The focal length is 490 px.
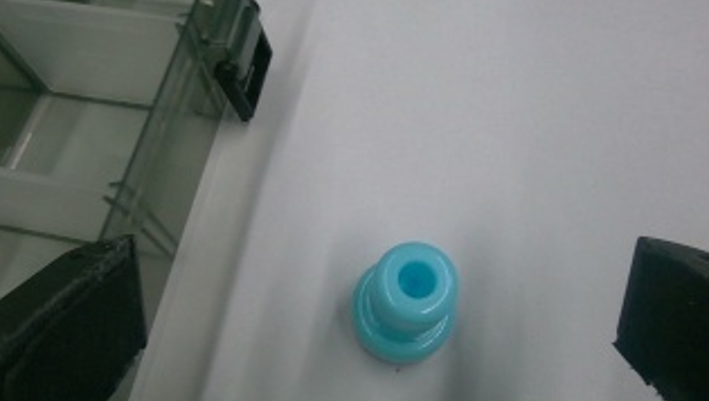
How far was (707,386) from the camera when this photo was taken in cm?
7.3

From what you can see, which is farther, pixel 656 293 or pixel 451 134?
pixel 451 134

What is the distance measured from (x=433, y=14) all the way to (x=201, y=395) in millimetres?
148

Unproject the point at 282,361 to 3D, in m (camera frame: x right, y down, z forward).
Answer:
(-0.020, 0.044, 0.130)

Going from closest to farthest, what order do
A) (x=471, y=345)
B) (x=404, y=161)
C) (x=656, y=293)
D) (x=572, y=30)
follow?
1. (x=656, y=293)
2. (x=471, y=345)
3. (x=404, y=161)
4. (x=572, y=30)

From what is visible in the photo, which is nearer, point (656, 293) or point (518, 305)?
point (656, 293)

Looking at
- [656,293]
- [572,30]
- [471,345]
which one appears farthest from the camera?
[572,30]

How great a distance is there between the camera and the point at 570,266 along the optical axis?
14.2 centimetres

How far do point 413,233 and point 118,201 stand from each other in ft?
0.266

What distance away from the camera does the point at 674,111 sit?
16.5 cm

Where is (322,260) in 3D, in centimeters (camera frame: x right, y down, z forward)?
(-0.9, 1.7, 14.2)

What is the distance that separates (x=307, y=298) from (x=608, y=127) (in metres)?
0.112

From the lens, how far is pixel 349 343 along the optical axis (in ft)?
0.434

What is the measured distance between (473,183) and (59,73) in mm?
134

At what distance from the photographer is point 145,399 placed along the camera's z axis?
125 mm

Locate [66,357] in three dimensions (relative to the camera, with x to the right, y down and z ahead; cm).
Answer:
(-3.8, 2.0, 6.1)

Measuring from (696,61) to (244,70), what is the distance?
0.154 metres

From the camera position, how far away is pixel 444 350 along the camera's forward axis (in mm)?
132

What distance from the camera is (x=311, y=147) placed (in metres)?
0.157

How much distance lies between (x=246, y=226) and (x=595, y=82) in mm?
126

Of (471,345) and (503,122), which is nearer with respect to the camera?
(471,345)

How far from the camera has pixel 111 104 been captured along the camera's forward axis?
0.529 feet

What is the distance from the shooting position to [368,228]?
0.146 meters
